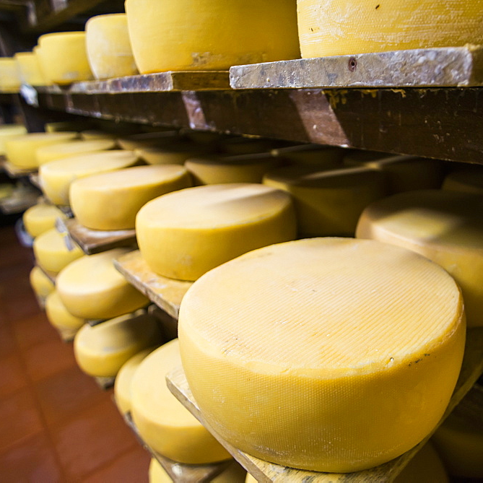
Operator: 100 mm: is the round cheese at 323,351 wider than that? Return a boolean.
Robot: true
Operator: distance from the wooden plank at 406,68 to the round cheese at 323,351?
Robot: 272 mm
